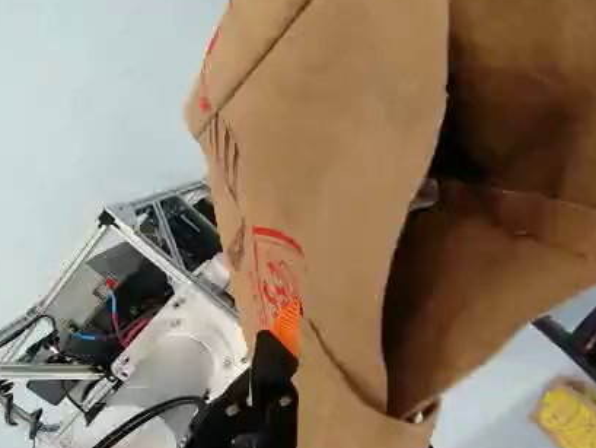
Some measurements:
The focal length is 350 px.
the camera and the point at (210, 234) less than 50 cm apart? no
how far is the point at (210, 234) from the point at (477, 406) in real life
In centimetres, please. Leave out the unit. 122.0
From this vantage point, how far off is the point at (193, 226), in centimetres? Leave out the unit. 75.8
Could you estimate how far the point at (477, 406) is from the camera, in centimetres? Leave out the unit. 126.0
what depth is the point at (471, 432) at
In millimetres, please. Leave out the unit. 1289
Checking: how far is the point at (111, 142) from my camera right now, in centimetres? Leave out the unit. 110.8
